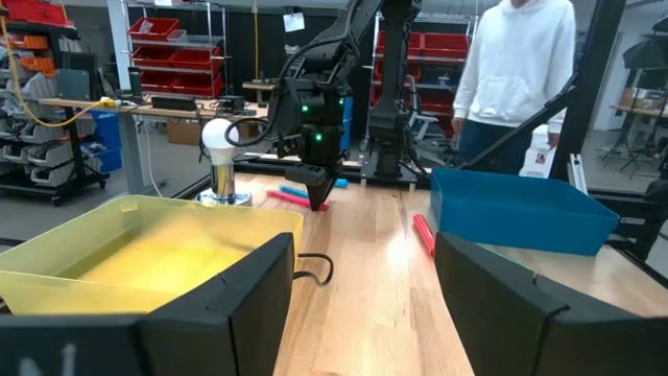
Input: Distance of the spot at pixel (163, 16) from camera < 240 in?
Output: yes
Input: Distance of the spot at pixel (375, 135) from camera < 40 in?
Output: yes
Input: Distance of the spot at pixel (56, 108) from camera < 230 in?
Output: yes
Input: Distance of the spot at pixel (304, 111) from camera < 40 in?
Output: yes
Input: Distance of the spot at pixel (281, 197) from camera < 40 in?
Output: yes
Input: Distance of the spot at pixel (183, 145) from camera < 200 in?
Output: yes
